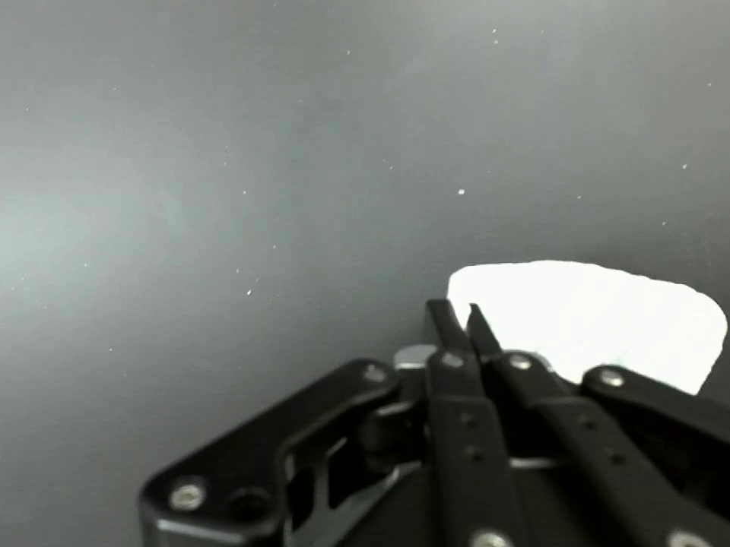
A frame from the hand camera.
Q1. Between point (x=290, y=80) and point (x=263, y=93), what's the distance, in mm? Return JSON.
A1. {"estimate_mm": 15}

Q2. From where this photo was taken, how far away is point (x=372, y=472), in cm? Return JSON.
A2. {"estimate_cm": 12.3}

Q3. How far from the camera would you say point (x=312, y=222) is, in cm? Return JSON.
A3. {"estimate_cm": 28.9}

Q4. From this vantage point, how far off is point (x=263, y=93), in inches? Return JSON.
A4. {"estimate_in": 11.1}

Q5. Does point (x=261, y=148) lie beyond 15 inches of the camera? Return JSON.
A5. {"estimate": false}

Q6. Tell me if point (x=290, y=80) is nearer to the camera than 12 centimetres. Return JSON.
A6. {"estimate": false}

